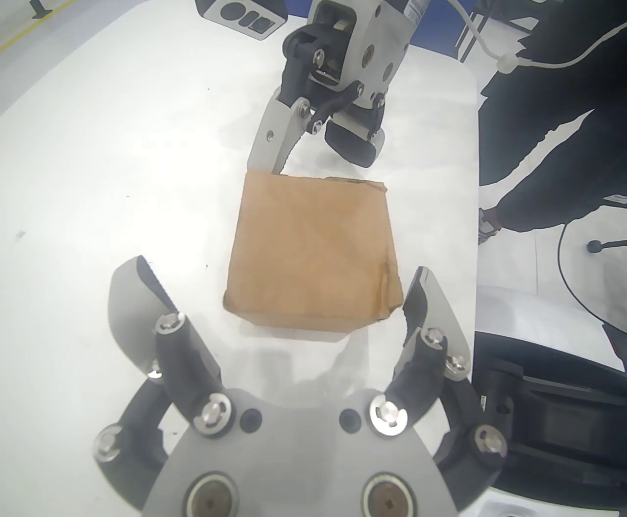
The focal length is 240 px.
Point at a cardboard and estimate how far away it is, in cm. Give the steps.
Location: (314, 257)
Endpoints: (233, 246), (396, 260)
Size in pixels = √((396 - 233)² + (260 - 246)²) = 164 px
Actual size ≈ 8.2 cm
Distance = focal length × actual size / size in pixels = 240 × 8.2 / 164 = 12.0 cm
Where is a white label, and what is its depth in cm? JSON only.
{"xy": [417, 8], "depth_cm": 11.9}
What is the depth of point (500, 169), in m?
0.761
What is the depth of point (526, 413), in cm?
46.8
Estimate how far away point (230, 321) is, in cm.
18.1
